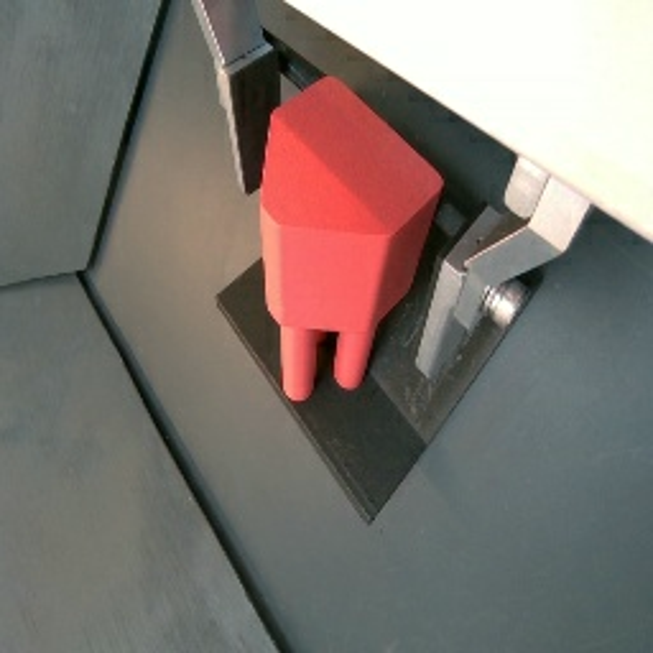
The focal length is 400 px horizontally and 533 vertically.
The picture puts the surface at 419,480 at a depth of 203 mm.
Comparing the surface at 205,246 with the surface at 564,343, the object at greater depth is the surface at 205,246.
Of the surface at 411,340 and the surface at 363,621, the camera is closer to the surface at 411,340.
Between the surface at 348,309 and the surface at 205,246, the distance is 168 mm.
The distance between the lens and the surface at 603,373 is 159 mm.
